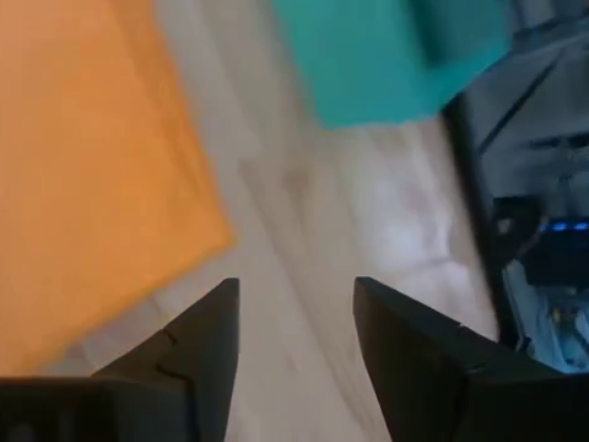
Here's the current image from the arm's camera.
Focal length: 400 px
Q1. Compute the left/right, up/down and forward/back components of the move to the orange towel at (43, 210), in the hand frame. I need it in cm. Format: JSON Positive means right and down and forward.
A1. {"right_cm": -9.4, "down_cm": -0.6, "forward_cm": 4.9}

